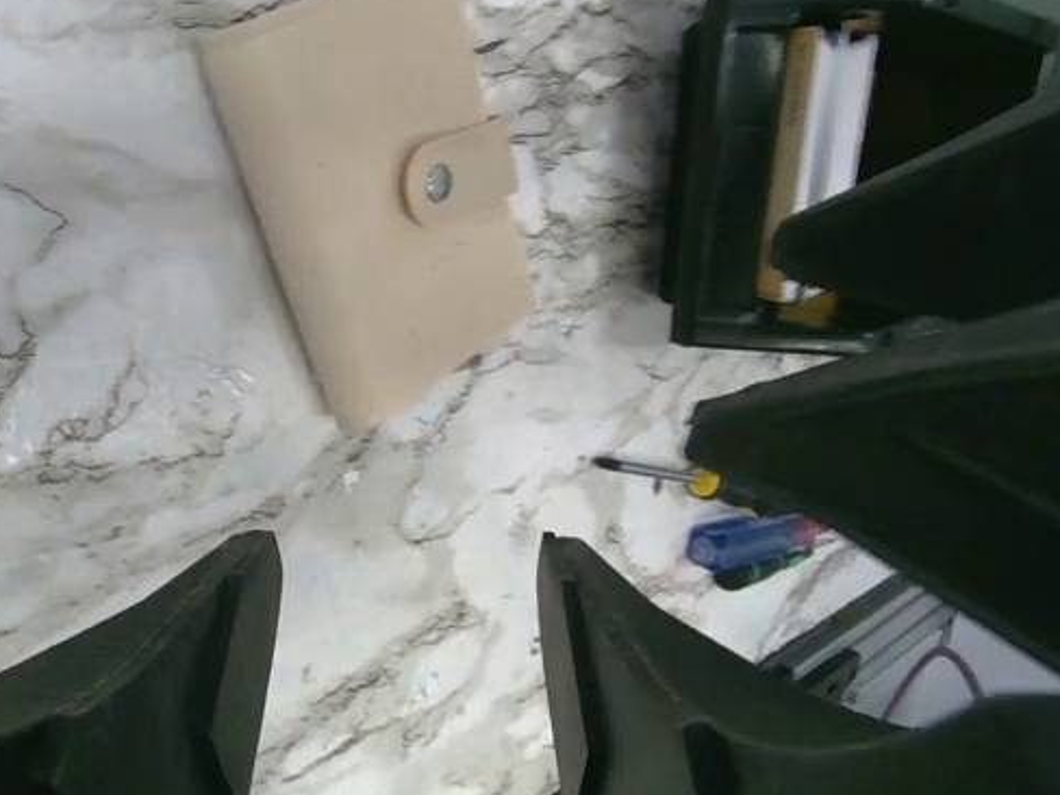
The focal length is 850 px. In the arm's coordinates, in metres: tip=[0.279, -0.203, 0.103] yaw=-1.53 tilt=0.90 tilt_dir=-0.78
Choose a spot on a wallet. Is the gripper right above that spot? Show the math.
Wallet: pixel (374, 159)
Spot straight below the gripper: (169, 437)
Offset right in the image ≈ 0.054 m
Offset up in the image ≈ 0.066 m
Image right, in the arm's axes = (cos(yaw), sin(yaw)) = (cos(-1.53), sin(-1.53)) = (0.041, -0.999)
Image up, in the arm's axes = (-sin(yaw), cos(yaw)) = (0.999, 0.041)
Move = offset right × image right + offset up × image up = 0.054 × (0.041, -0.999) + 0.066 × (0.999, 0.041) = (0.068, -0.051) m
New position = tip + move = (0.279, -0.203) + (0.068, -0.051) = (0.347, -0.254) m
Length of the move = √(0.068² + (-0.051)²) = 0.085 m
Lined up (within 0.02 m)? 0.085 ≥ 0.02, so no
